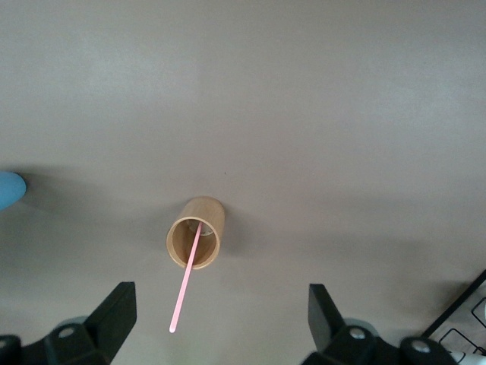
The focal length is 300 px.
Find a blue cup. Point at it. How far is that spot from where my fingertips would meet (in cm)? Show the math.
Where the fingertips would meet: at (225, 290), depth ≈ 16.4 cm
Blue cup: at (12, 184), depth ≈ 51.6 cm
Ahead = object depth - fingertip depth = 51.6 - 16.4 = 35.2 cm
Right of the fingertips ≈ -40.1 cm
Down from the fingertips ≈ -5.8 cm
Straight-line distance = √(ahead² + right² + down²) = √(35.2² + (-40.1)² + (-5.8)²) = 53.7 cm
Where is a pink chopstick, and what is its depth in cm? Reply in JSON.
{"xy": [175, 321], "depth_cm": 36.8}
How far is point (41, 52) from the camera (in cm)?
50.2
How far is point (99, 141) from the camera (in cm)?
53.1
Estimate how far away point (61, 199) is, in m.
0.56
